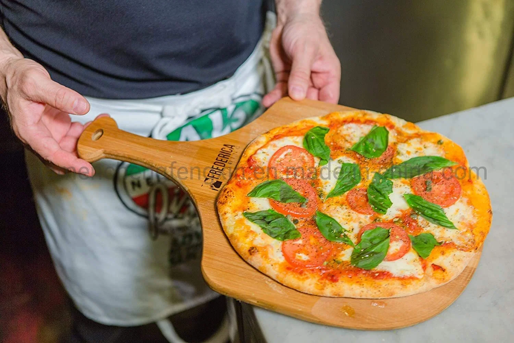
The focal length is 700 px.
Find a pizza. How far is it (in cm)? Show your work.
Pixel: (354, 207)
Edges: (217, 200), (490, 215)
Span in pixels = √((490 - 217)² + (215 - 200)²) = 273 px
Real span ≈ 31.1 cm
Depth = focal length × real span / span in pixels = 700 × 31.1 / 273 = 79.7 cm
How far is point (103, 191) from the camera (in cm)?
100.6
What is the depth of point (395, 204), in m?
0.800
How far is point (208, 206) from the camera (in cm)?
79.7
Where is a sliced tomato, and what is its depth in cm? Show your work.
Pixel: (438, 187)
Edges: (411, 182), (461, 191)
Span in pixels = √((461 - 411)² + (191 - 182)²) = 51 px
Real span ≈ 6.0 cm
Depth = focal length × real span / span in pixels = 700 × 6.0 / 51 = 82.4 cm
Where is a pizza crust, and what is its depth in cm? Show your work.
Pixel: (365, 281)
Edges: (221, 221), (488, 227)
Span in pixels = √((488 - 221)² + (227 - 221)²) = 267 px
Real span ≈ 28.7 cm
Depth = focal length × real span / span in pixels = 700 × 28.7 / 267 = 75.2 cm
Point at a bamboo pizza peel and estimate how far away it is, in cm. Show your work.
Pixel: (219, 252)
Edges: (95, 119), (407, 326)
Span in pixels = √((407 - 95)² + (326 - 119)²) = 374 px
Real span ≈ 41.7 cm
Depth = focal length × real span / span in pixels = 700 × 41.7 / 374 = 78.0 cm
